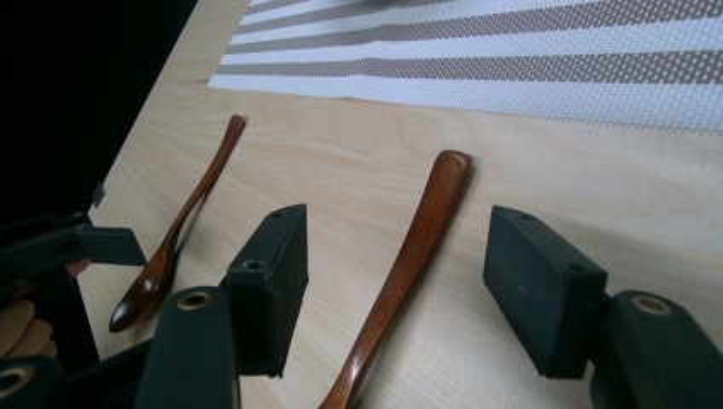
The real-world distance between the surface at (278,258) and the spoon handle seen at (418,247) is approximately 77mm.
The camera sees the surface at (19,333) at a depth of 227mm.
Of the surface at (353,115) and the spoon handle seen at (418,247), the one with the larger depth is the surface at (353,115).
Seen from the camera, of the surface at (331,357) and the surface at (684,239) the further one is the surface at (331,357).
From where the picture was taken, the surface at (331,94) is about 226mm away.
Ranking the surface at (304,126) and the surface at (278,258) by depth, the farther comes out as the surface at (304,126).
